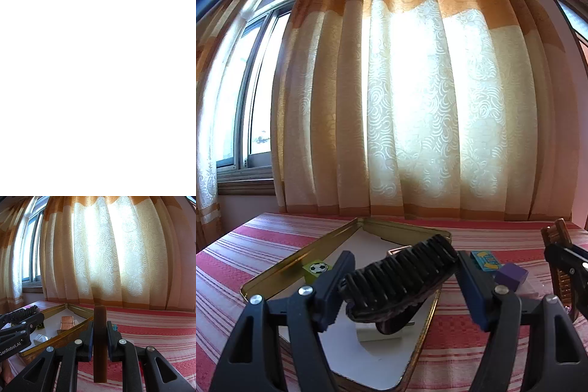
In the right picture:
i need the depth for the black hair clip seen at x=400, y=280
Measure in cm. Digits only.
8.4

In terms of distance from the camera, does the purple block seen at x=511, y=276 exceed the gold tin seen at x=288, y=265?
no

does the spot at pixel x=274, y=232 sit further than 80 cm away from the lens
no

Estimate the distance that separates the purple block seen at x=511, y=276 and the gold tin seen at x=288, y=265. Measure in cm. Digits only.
30.0

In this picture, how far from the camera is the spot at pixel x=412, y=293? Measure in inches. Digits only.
3.2

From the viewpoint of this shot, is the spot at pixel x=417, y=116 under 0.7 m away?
yes

